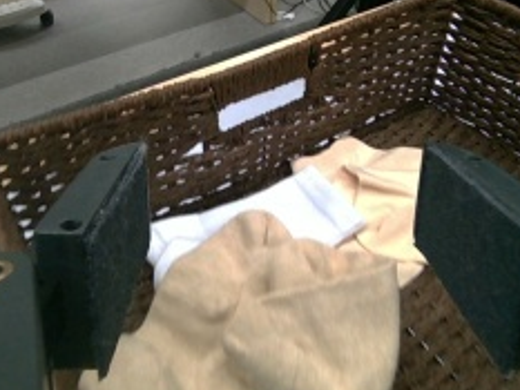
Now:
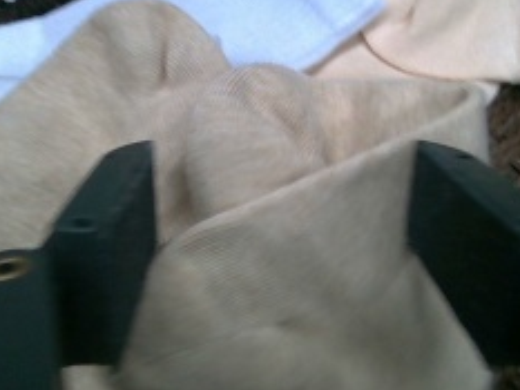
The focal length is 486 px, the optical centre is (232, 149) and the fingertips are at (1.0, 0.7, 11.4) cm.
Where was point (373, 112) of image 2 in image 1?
[354, 266]
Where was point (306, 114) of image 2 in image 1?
[321, 261]
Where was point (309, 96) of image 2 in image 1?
[323, 254]
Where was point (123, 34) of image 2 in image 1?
[250, 224]
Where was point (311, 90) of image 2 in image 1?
[325, 251]
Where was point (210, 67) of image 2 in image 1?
[285, 241]
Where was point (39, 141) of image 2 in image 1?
[213, 264]
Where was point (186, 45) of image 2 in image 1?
[275, 230]
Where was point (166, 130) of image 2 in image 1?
[264, 263]
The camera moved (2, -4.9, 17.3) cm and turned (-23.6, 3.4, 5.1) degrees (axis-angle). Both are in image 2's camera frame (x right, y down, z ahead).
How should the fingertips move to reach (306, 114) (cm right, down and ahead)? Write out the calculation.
Same point in image 1: (321, 261)
Lens distortion: small
Corrected for the turn = (321, 261) rotated by (23.6, -3.4, -5.1) degrees = (291, 51)
Disparity in y = 51 - 114 = -63 px
Pixels from centre = 51 - 149 = -98 px
Depth = (focal length * move down - pixels from centre * move ahead) / disparity = (486 * (-4.9) - (-98) * 17.3) / (-63) = (-2381.4 - (-1695.4)) / (-63) = -686 / (-63) = 10.9 cm
Right of the camera = (x - centre x) * depth / focal length = (306 - 232) * 10.9 / 486 = 1.7 cm
Down from the camera = (y - centre y) * depth / focal length = (114 - 149) * 10.9 / 486 = -0.8 cm
Offset = (right, down, depth) - fingertips = (1.7, -0.8, 10.9) - (1.0, 0.7, 11.4) = (0.7, -1.5, -0.5) cm
Between the fingers? maybe
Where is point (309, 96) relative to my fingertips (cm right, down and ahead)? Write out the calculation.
Same point in image 1: (323, 254)
Lens distortion: small
Corrected for the turn = (323, 254) rotated by (23.6, -3.4, -5.1) degrees = (293, 44)
Disparity in y = 44 - 96 = -52 px
Pixels from centre = 44 - 149 = -105 px
Depth = (focal length * move down - pixels from centre * move ahead) / disparity = (486 * (-4.9) - (-105) * 17.3) / (-52) = (-2381.4 - (-1816.5)) / (-52) = -564.9 / (-52) = 10.9 cm
Right of the camera = (x - centre x) * depth / focal length = (309 - 232) * 10.9 / 486 = 1.7 cm
Down from the camera = (y - centre y) * depth / focal length = (96 - 149) * 10.9 / 486 = -1.2 cm
Offset = (right, down, depth) - fingertips = (1.7, -1.2, 10.9) - (1.0, 0.7, 11.4) = (0.7, -1.9, -0.5) cm
Between the fingers? no
